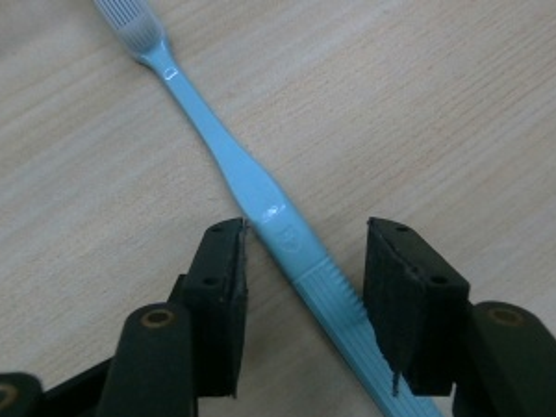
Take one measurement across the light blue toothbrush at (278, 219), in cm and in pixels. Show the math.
Real size ≈ 1.2 cm
Endpoints: (258, 233), (295, 208)
Size in pixels = √((295 − 258)² + (233 − 208)²) = 45 px
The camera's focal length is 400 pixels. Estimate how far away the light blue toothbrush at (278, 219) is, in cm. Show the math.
Depth = focal length × real size ÷ size in pixels = 400 × 1.2 ÷ 45 = 10.7 cm
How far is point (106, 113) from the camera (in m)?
0.11
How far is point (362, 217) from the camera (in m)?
0.12
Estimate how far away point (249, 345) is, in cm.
11.0
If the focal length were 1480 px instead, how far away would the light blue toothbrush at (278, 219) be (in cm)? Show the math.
Depth = focal length × real size ÷ size in pixels = 1480 × 1.2 ÷ 45 = 39.5 cm
